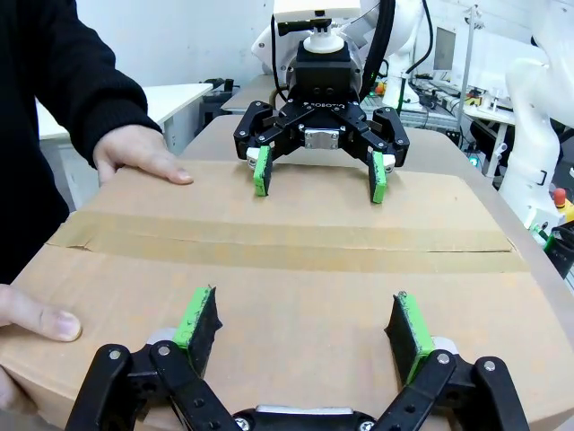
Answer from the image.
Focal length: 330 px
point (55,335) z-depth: 13 cm
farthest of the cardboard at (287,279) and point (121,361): the cardboard at (287,279)
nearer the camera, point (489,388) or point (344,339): point (489,388)
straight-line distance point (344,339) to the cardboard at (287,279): 5 cm
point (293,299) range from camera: 16 cm
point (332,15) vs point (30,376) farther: point (332,15)
